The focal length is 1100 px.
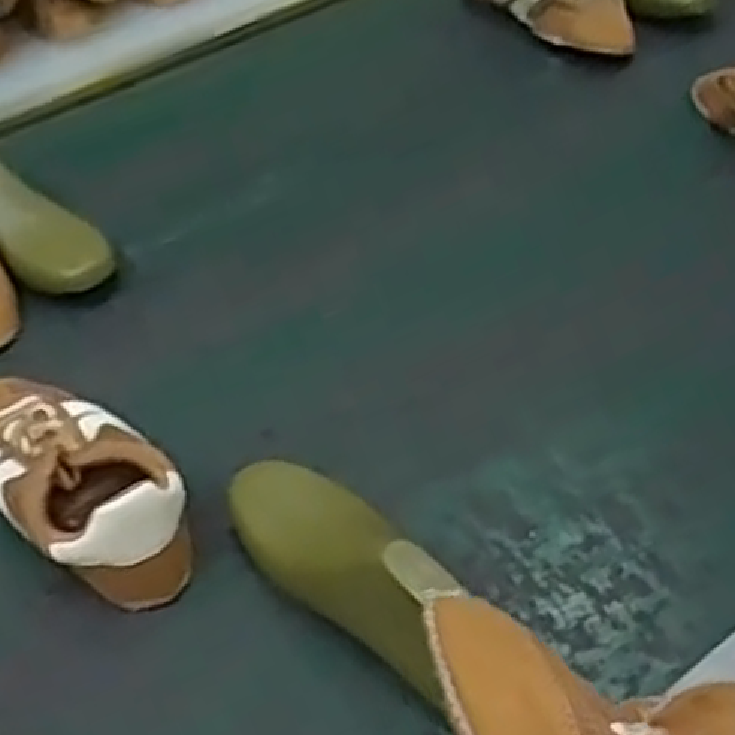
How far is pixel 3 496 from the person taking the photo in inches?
28.77

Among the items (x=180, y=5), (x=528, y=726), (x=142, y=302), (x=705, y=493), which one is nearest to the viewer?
(x=528, y=726)

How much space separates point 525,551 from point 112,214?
1.753ft

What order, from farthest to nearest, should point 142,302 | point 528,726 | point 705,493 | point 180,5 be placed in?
point 180,5 → point 142,302 → point 705,493 → point 528,726

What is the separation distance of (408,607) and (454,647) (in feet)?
0.928

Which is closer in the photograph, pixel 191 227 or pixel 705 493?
pixel 705 493

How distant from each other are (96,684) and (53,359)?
0.948 feet

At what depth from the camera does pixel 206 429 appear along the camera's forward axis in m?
0.789

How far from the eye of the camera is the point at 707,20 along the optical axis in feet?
3.913

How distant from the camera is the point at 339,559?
2.057ft

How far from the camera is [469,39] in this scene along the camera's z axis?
120.6 centimetres

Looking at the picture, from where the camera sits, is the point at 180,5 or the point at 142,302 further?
the point at 180,5

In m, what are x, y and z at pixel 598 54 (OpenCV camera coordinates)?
(0.241, -0.321, 1.140)

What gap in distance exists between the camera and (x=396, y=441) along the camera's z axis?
0.752m

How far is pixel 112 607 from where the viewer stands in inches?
27.73

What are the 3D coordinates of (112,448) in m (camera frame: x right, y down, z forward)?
(-0.161, 0.054, 0.728)

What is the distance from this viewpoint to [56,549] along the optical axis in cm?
67.7

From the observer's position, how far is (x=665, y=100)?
1075 mm

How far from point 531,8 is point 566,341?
50.8 cm

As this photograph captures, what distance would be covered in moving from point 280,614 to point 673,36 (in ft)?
2.642

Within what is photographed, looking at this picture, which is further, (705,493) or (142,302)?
(142,302)

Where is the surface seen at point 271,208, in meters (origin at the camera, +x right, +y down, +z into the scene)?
(-0.080, -0.136, 0.988)

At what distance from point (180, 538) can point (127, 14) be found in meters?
0.685
